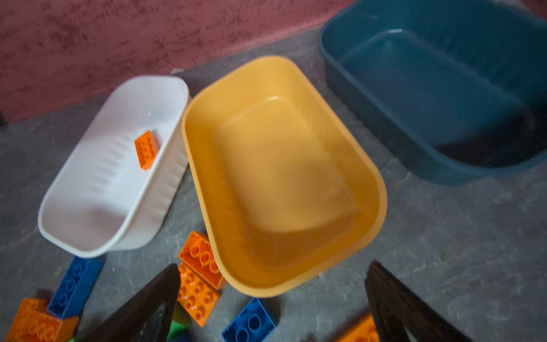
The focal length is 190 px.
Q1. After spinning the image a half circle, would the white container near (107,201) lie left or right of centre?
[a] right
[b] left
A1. a

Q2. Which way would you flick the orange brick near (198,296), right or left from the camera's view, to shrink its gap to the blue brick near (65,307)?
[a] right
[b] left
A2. b

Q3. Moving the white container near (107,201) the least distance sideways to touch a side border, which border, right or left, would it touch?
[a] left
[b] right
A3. a

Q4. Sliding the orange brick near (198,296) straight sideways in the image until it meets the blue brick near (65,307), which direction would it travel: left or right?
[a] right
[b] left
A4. b

